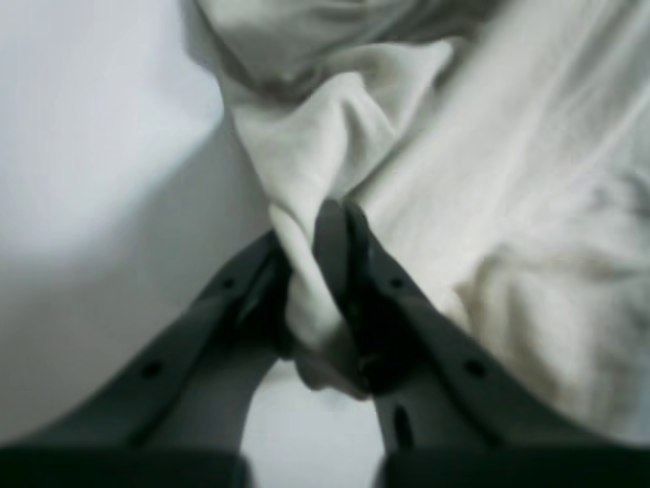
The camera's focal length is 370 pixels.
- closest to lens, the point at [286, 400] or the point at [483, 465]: the point at [483, 465]
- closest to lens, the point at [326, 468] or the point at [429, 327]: the point at [429, 327]
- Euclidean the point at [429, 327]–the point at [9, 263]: 8.4 inches
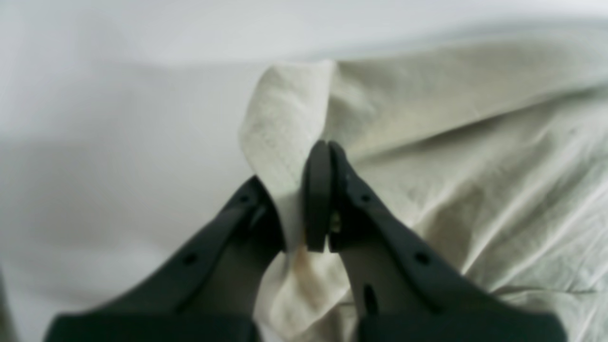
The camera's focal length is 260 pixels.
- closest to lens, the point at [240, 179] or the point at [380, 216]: the point at [380, 216]
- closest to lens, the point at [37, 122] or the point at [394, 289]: the point at [394, 289]
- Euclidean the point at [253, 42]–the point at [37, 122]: 5.5 inches
